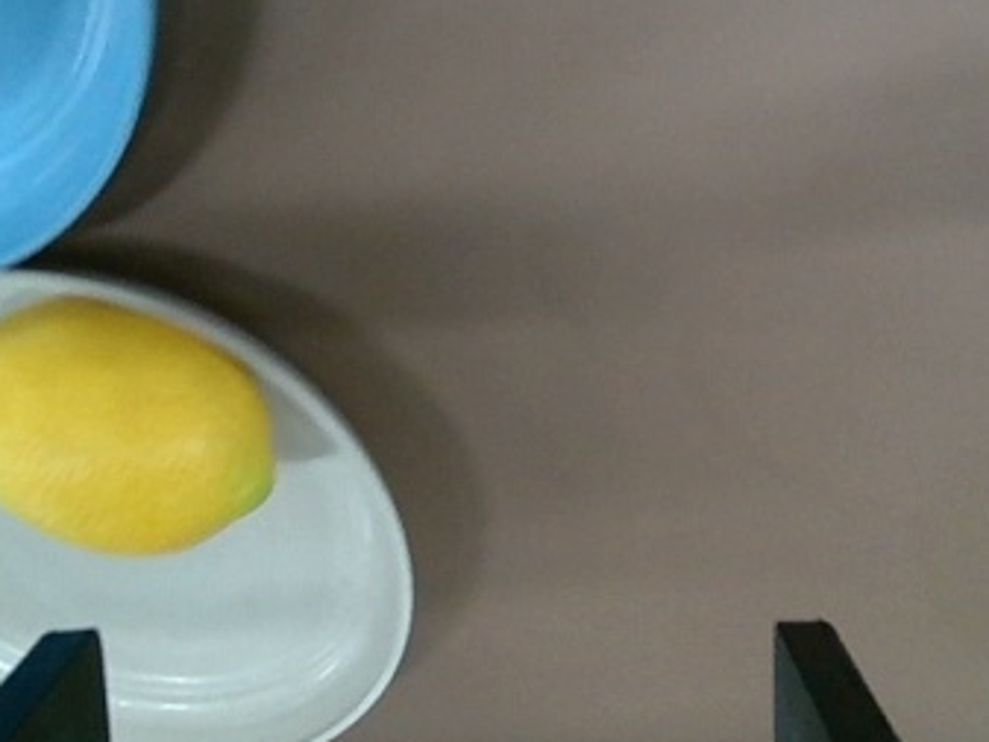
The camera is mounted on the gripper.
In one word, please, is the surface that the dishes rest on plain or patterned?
Plain
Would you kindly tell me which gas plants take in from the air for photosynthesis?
Carbon dioxide
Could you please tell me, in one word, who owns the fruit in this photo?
Sorry, I can't tell who owns it from the photo.
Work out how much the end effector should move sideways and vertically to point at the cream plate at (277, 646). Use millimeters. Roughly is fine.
left by 69 mm, then down by 107 mm
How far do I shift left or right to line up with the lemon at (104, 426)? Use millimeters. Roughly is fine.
left by 91 mm
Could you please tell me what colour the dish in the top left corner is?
The dish in the top left corner is blue.
